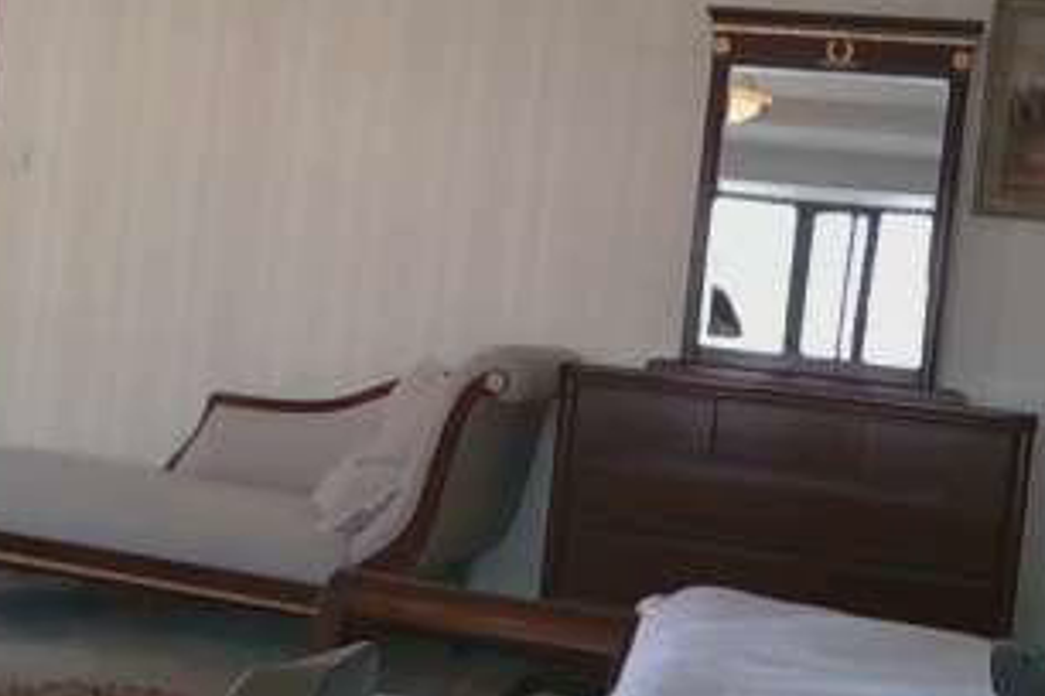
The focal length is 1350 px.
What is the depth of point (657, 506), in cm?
331.0
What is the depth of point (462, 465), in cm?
322.9
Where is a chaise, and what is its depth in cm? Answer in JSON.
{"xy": [391, 479], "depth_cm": 331.3}
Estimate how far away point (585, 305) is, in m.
3.83
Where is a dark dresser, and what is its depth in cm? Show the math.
Pixel: (862, 499)
Endpoints: (555, 477), (1021, 515)
Size in the image = √((1021 − 555)² + (515 − 477)²) = 468 px
Actual size ≈ 112.2 cm
Depth = focal length × actual size / size in the image = 1350 × 112.2 / 468 = 323.7 cm
